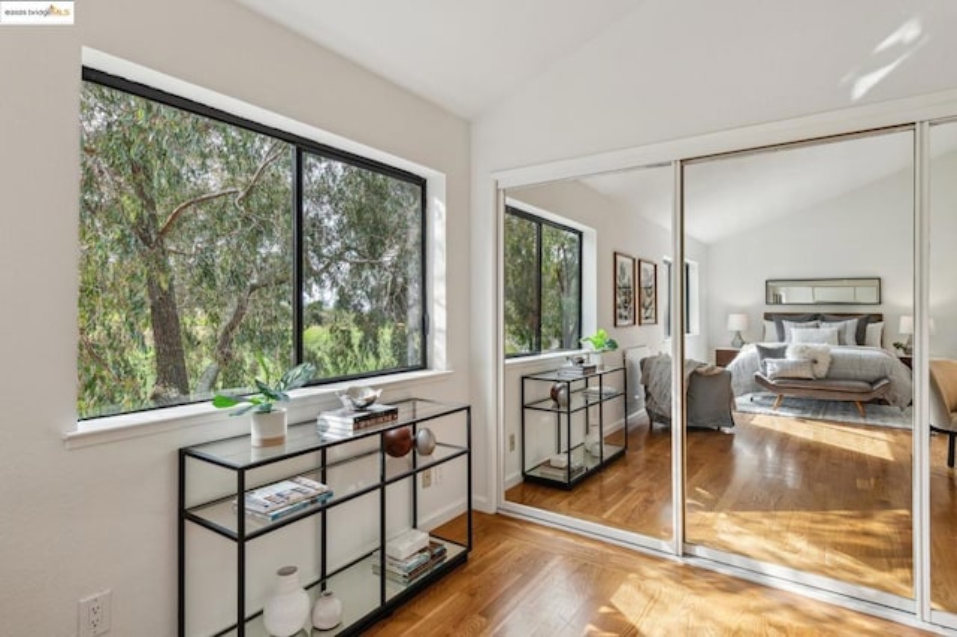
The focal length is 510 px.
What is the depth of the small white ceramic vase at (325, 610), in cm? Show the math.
Edges: (327, 589), (327, 631)
Physical span ~ 15.8 cm
Span in the image = 631 - 589 = 42 px
Distance from the camera = focal length * physical span / span in the image = 510 * 15.8 / 42 = 191.9 cm
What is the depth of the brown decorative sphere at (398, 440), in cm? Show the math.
Edges: (382, 442), (414, 442)
Physical span ~ 14.6 cm
Span in the image = 414 - 382 = 32 px
Distance from the camera = focal length * physical span / span in the image = 510 * 14.6 / 32 = 232.7 cm
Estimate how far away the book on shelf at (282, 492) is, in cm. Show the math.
Edges: (246, 506), (326, 485)
Physical span ~ 29.7 cm
Span in the image = sqrt((326 - 246)**2 + (506 - 485)**2) = 83 px
Distance from the camera = focal length * physical span / span in the image = 510 * 29.7 / 83 = 182.5 cm
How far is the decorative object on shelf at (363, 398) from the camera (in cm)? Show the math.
Edges: (338, 396), (380, 396)
Physical span ~ 18.4 cm
Span in the image = 380 - 338 = 42 px
Distance from the camera = focal length * physical span / span in the image = 510 * 18.4 / 42 = 223.4 cm
